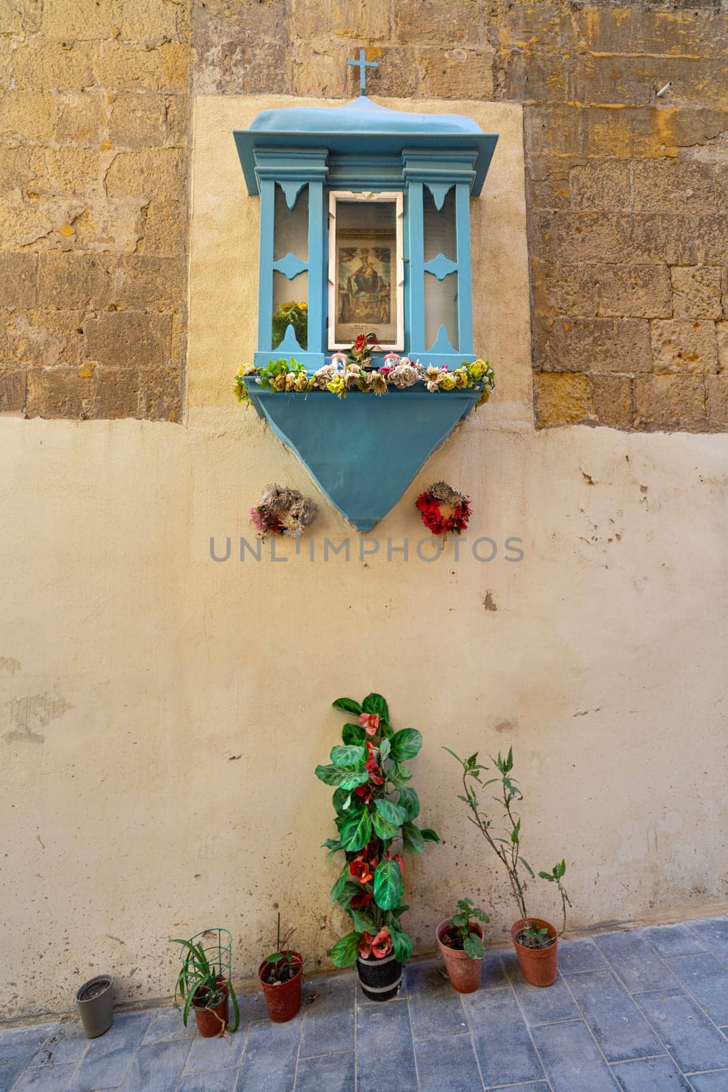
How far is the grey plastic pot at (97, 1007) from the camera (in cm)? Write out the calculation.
Edge pixels: (92, 978), (98, 1037)
Real span ≈ 20.8 cm
Span in the image = √((98 - 92)² + (1037 - 978)²) = 59 px
Focal length ≈ 580 px
Distance from the camera = focal length × real span / span in the image = 580 × 20.8 / 59 = 204.5 cm
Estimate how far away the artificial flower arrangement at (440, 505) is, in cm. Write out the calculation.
Edge pixels: (415, 505), (471, 505)
Real span ≈ 21.8 cm
Span in the image = 471 - 415 = 56 px
Distance from the camera = focal length × real span / span in the image = 580 × 21.8 / 56 = 225.8 cm
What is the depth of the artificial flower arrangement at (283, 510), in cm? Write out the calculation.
Edge pixels: (250, 510), (317, 510)
Real span ≈ 26.1 cm
Span in the image = 317 - 250 = 67 px
Distance from the camera = focal length × real span / span in the image = 580 × 26.1 / 67 = 225.9 cm
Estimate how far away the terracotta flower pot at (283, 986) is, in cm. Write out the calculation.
Edge pixels: (276, 952), (292, 1019)
Real span ≈ 23.5 cm
Span in the image = √((292 - 276)² + (1019 - 952)²) = 69 px
Distance from the camera = focal length × real span / span in the image = 580 × 23.5 / 69 = 197.5 cm
